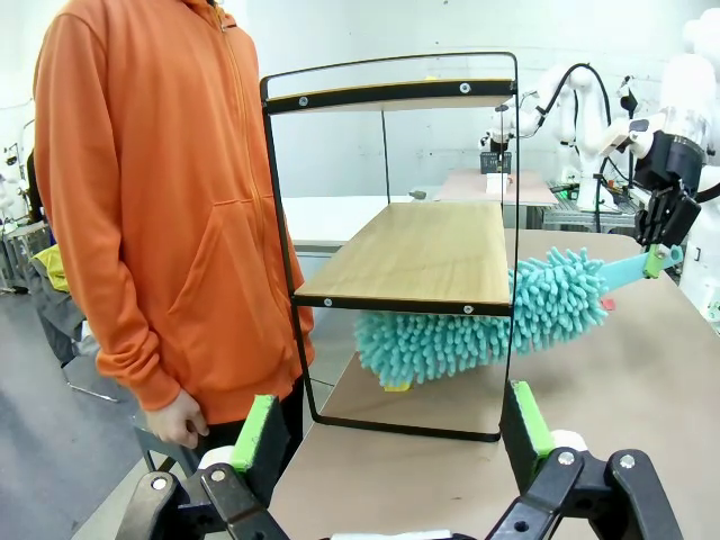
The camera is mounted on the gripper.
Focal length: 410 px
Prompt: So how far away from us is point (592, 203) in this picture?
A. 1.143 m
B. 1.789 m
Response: B

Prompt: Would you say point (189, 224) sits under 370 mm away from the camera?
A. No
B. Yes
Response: A

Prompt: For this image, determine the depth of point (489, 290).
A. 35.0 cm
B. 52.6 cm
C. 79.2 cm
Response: A

